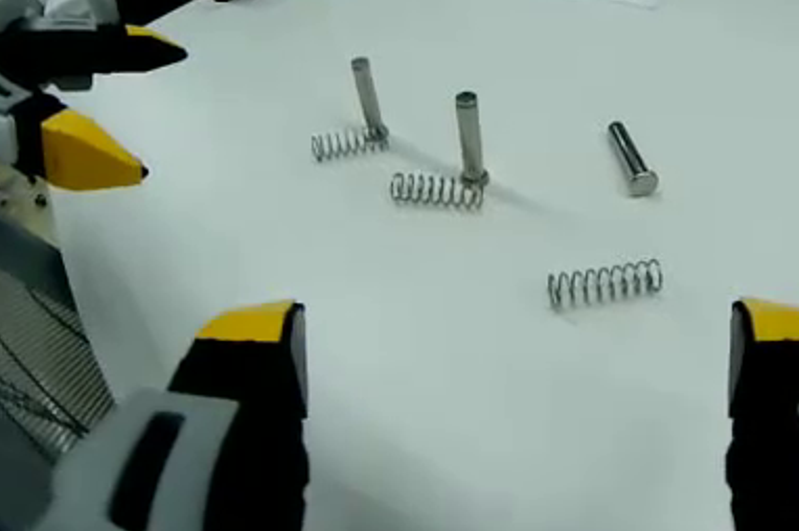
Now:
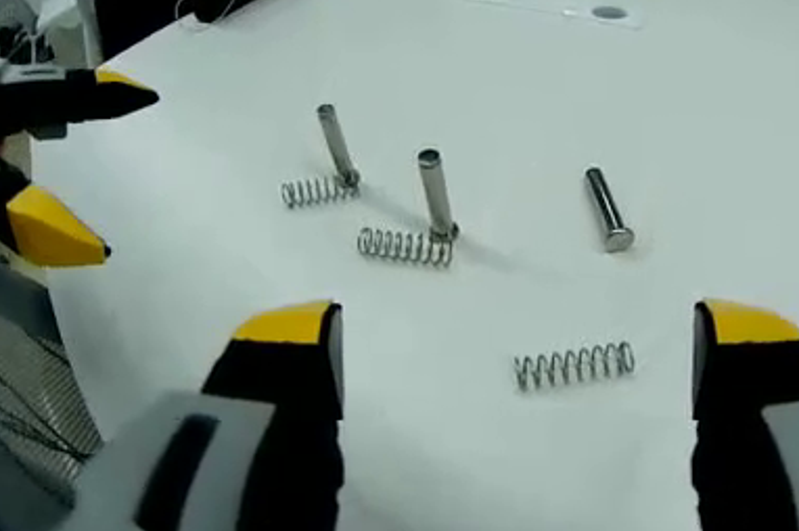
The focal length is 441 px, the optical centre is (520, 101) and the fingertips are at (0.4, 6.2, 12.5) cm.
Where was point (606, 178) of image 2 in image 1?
[628, 131]
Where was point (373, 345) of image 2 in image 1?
[401, 285]
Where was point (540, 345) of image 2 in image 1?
[574, 267]
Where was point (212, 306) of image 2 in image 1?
[236, 255]
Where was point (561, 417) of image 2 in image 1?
[594, 336]
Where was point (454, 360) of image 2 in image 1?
[487, 291]
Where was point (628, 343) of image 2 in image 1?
[657, 261]
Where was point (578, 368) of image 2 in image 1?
[610, 285]
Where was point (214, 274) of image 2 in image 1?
[239, 225]
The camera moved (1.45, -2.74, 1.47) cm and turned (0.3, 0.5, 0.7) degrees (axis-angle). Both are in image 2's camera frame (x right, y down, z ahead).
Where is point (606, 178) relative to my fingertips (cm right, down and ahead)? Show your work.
Same point in image 1: (628, 131)
Lens distortion: small
Corrected for the turn = (628, 131) rotated by (-0.3, -0.5, -0.7) degrees = (624, 132)
Parallax in y = 132 - 178 = -46 px
Pixels from centre = 132 - 101 = 31 px
Depth = (focal length · move down - pixels from centre · move ahead) / parallax = (441 · (-2.74) - 31 · 1.47) / (-46) = (-1208.34 - 45.57) / (-46) = -1253.91 / (-46) = 27.3 cm
Right of the camera ≈ 5.5 cm
Down from the camera ≈ 4.9 cm
From the fingertips = (right, down, depth) - fingertips = (5.5, 4.9, 27.3) - (0.4, 6.2, 12.5) = (5.1, -1.3, 14.8) cm
Between the fingers? no
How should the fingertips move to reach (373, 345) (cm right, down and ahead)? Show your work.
Same point in image 1: (401, 285)
Lens distortion: too large to triangulate
Estimated depth ≈ 17.8 cm
Right of the camera ≈ -7.0 cm
Down from the camera ≈ 11.7 cm
From the fingertips = (right, down, depth) - fingertips = (-7.0, 11.7, 17.8) - (0.4, 6.2, 12.5) = (-7.4, 5.5, 5.3) cm
Between the fingers? no
